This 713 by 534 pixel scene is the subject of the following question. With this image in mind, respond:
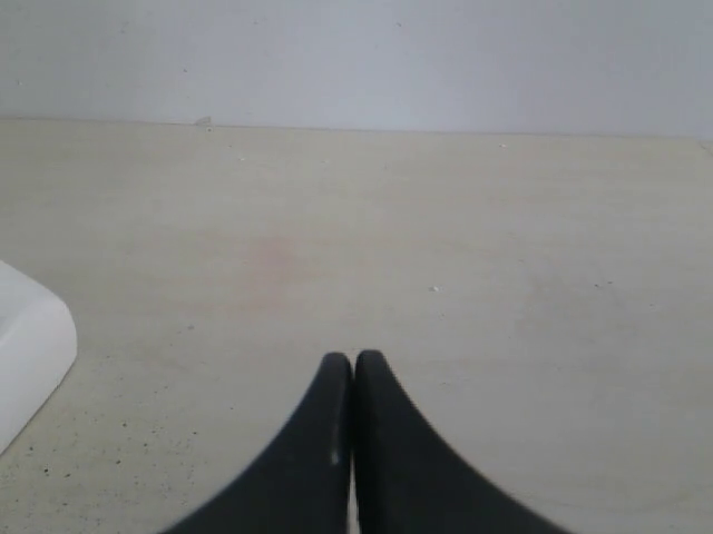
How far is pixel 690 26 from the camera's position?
589 millimetres

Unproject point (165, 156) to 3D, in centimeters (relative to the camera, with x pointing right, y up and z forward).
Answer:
(-21.6, 10.1, 63.0)

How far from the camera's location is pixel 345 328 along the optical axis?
0.40 m

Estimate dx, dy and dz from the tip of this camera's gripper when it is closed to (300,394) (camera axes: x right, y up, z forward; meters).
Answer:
(-0.034, -0.063, 0.229)

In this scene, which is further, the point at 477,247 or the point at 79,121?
the point at 79,121

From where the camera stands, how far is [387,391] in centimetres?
9.7

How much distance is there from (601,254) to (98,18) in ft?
1.94

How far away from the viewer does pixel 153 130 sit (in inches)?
27.11

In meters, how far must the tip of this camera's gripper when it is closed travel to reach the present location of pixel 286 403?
0.24

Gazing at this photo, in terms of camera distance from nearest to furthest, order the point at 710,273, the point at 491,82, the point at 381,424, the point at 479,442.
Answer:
1. the point at 381,424
2. the point at 479,442
3. the point at 710,273
4. the point at 491,82

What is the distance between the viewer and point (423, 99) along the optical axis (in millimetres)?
657

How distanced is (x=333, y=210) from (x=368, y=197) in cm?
4.3

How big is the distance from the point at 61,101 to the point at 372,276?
50.1cm

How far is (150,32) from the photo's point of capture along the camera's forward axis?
63.8cm

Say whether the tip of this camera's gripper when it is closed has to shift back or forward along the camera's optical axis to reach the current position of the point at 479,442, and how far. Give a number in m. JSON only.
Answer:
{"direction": "forward", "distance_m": 0.200}

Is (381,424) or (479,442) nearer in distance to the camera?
(381,424)

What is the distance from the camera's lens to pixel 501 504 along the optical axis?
0.211ft

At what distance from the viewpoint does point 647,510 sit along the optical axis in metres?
0.29

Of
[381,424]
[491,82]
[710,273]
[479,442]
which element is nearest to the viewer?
[381,424]

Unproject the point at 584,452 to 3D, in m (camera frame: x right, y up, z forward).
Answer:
(0.131, -0.118, 0.316)

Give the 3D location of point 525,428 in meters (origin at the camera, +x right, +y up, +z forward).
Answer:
(0.101, -0.109, 0.328)

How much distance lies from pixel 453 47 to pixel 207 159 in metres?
0.30

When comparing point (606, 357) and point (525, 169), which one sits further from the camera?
point (525, 169)

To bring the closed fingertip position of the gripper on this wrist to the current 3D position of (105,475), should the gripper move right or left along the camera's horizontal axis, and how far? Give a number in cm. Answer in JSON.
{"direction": "left", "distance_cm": 13.6}

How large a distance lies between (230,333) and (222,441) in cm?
8.9

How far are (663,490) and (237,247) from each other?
350 mm

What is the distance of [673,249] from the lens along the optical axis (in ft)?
1.59
